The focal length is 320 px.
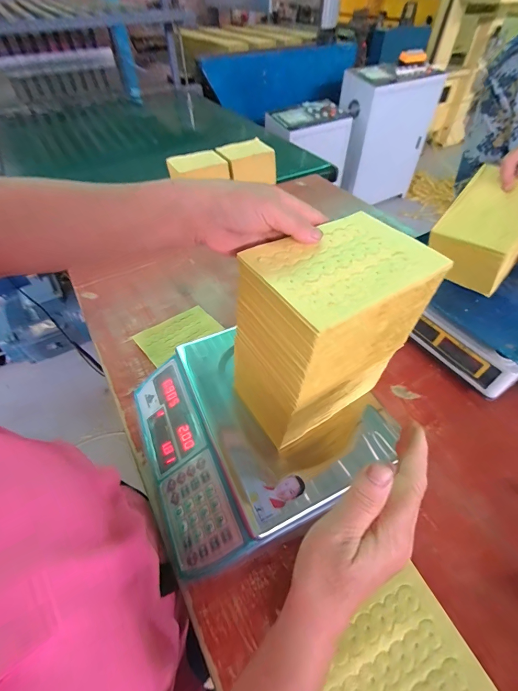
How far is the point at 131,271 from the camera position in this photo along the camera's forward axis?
79.0 cm

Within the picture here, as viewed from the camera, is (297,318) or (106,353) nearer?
(297,318)

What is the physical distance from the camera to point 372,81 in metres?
2.049

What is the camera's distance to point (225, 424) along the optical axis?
1.431 ft

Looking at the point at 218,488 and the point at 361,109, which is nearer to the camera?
the point at 218,488

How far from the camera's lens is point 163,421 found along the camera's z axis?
1.543 ft

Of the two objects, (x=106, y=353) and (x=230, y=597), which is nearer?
(x=230, y=597)

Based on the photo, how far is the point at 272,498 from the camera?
0.357m

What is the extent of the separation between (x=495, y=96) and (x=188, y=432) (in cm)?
96.0

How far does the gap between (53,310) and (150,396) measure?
1.082m

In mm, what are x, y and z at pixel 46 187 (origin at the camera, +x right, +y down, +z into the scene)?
(-182, -136, 272)

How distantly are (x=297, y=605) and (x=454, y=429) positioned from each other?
0.419m

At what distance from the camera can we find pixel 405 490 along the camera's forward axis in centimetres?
22.5

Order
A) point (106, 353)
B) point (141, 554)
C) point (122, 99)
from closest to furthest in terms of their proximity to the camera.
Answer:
point (141, 554), point (106, 353), point (122, 99)

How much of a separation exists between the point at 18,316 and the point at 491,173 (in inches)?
61.13

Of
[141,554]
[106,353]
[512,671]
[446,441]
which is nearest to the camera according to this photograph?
[141,554]

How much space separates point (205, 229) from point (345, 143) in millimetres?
2243

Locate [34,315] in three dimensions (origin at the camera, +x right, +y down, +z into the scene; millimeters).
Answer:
(-909, -122, 1285)

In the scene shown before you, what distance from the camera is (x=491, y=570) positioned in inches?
15.92

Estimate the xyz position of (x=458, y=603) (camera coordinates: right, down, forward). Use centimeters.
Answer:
(23.6, 30.5, 37.5)

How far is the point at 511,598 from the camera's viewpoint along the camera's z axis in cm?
38.6

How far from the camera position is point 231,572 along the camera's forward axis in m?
0.400

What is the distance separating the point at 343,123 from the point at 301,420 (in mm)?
2307
